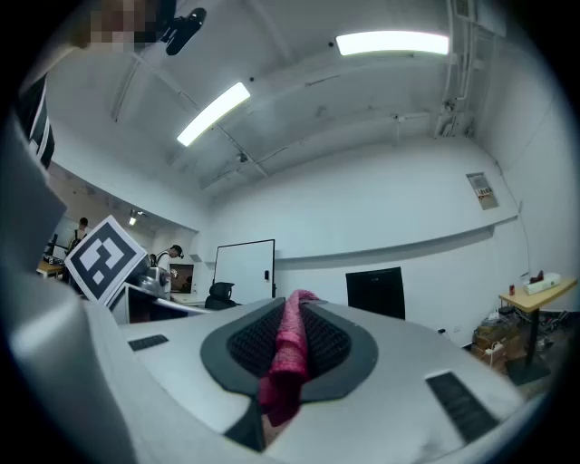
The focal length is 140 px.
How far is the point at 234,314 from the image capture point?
0.226 feet

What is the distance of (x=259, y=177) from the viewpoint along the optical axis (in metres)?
2.516

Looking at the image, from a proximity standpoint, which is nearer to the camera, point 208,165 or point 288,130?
point 288,130

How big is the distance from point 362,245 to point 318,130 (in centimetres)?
164.4

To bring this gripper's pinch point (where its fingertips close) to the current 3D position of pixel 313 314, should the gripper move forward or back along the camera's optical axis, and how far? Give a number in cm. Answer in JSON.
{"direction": "back", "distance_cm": 2.8}

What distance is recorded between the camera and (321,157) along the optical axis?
204.6 cm

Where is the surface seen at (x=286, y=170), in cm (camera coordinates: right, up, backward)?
(-6.6, 105.3, -227.6)

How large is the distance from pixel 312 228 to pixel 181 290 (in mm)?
3504

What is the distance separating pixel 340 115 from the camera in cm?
151.7

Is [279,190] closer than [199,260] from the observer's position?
Yes

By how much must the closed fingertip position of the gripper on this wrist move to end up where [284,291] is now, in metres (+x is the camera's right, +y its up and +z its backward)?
(-0.081, -0.770, -1.656)

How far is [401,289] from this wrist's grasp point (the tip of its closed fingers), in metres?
1.049

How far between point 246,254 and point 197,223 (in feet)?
5.722

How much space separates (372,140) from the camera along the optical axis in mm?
1657

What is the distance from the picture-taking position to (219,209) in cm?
285.0

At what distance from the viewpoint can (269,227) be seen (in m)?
2.038

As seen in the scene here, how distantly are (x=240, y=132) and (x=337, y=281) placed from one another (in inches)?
97.93

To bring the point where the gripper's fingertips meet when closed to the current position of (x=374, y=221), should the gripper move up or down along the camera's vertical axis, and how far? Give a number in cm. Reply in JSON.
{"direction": "up", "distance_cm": 15.8}

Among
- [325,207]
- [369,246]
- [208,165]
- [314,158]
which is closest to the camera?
[369,246]

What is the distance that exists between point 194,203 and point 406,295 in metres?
3.938

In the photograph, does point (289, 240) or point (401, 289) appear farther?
point (289, 240)

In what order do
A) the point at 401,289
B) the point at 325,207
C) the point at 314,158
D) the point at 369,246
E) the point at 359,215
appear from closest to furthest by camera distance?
the point at 401,289, the point at 369,246, the point at 359,215, the point at 325,207, the point at 314,158

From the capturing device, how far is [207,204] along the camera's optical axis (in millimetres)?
2978

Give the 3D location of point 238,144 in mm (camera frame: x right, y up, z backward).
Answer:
(-784, 1309, -1796)

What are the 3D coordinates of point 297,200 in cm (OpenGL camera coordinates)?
(10.4, 44.1, -196.4)

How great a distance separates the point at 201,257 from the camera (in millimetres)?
2540

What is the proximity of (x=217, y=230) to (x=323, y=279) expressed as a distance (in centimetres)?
228.5
